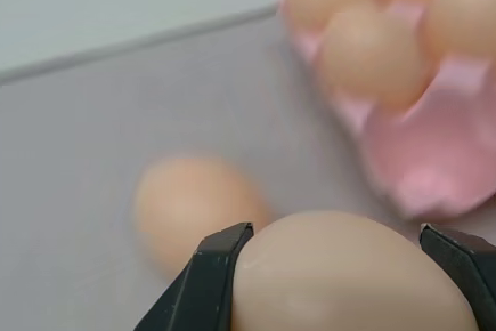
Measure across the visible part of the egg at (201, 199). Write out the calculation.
Physical span ≈ 3.6 cm
Edge pixels: (140, 234), (243, 176)
Span in pixels = sqrt((243 - 140)^2 + (234 - 176)^2) = 118 px
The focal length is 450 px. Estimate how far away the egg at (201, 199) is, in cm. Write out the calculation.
Depth = focal length * physical span / span in pixels = 450 * 3.6 / 118 = 13.7 cm
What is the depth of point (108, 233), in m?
0.163
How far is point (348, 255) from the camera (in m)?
0.074
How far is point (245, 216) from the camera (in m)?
0.132
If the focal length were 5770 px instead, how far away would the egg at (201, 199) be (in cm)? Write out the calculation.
Depth = focal length * physical span / span in pixels = 5770 * 3.6 / 118 = 176.0 cm
